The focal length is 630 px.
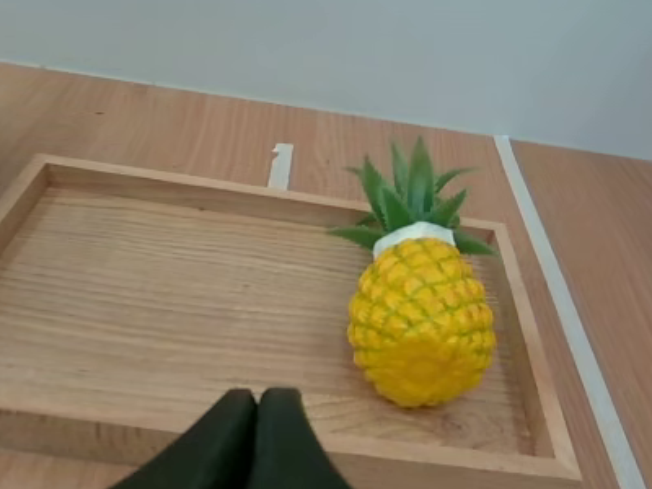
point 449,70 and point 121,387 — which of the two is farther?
point 449,70

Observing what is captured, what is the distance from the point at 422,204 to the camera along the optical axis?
0.30m

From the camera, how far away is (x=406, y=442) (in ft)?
0.83

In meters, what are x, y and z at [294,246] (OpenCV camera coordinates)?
(-0.017, 0.001, 0.338)

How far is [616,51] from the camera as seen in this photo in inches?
17.72

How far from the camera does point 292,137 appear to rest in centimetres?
44.6

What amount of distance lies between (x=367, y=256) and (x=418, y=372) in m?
0.11

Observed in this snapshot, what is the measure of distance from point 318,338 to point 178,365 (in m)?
0.06

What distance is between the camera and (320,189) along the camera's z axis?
40.0cm

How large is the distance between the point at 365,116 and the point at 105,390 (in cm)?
30.8

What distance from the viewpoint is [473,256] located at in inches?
14.00

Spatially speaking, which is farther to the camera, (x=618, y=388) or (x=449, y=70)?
(x=449, y=70)

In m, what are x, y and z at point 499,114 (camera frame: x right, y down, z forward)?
(0.134, -0.100, 0.485)

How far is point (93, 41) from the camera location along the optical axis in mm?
459

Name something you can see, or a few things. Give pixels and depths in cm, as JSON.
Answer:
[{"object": "tray", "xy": [134, 302], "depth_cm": 29.0}, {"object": "pineapple", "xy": [422, 315], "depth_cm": 23.2}]

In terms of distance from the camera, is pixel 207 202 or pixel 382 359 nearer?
pixel 382 359

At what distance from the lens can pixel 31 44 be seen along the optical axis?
462 mm

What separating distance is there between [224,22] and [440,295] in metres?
0.30
